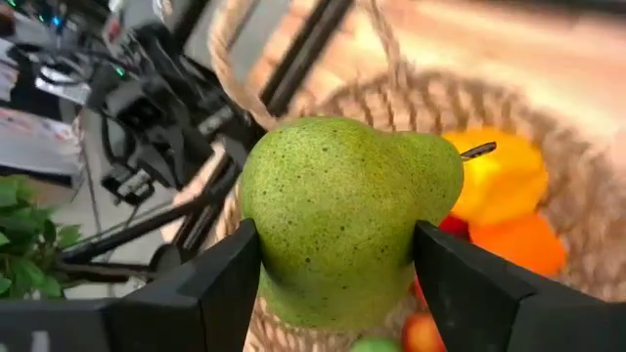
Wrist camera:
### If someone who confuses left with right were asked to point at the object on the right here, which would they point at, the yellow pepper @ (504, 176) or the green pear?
the green pear

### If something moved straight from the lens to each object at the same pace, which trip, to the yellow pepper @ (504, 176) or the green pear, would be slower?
the yellow pepper

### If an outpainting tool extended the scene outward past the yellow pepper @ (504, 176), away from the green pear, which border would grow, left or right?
right

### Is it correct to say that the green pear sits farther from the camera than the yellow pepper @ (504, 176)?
no

